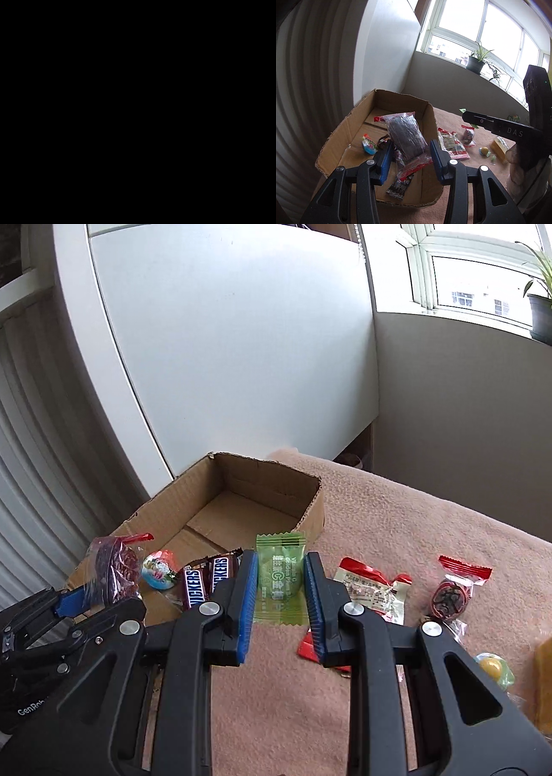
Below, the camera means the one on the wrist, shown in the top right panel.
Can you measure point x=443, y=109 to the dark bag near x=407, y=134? About 83.6 centimetres
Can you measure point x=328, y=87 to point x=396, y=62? About 31.6 centimetres
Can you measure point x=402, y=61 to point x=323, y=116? About 45.2 centimetres
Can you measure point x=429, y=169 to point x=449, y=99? About 76.3 centimetres
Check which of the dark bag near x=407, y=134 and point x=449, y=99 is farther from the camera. Point x=449, y=99
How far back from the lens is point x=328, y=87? About 18.9 centimetres
